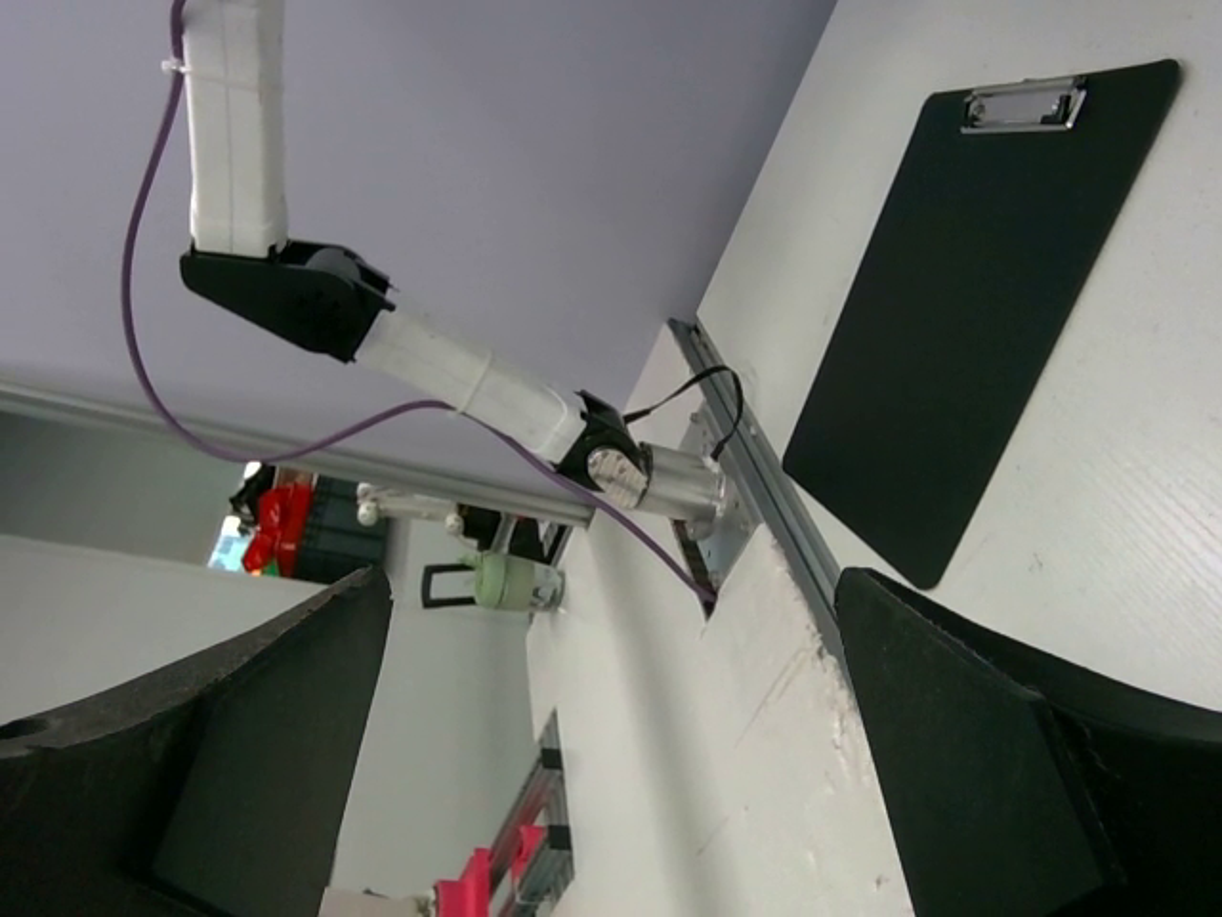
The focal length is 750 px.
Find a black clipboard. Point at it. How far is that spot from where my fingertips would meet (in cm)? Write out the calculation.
Where the fingertips would meet: pixel (610, 582), depth ≈ 14.9 cm
Black clipboard: pixel (1016, 172), depth ≈ 45.7 cm
Ahead = object depth - fingertip depth = 45.7 - 14.9 = 30.8 cm
Right of the fingertips ≈ 24.5 cm
Down from the fingertips ≈ -20.2 cm
Straight-line distance = √(ahead² + right² + down²) = √(30.8² + 24.5² + (-20.2)²) = 44.2 cm
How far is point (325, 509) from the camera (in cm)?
317.7
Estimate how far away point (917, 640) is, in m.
0.108
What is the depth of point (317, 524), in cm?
314.7
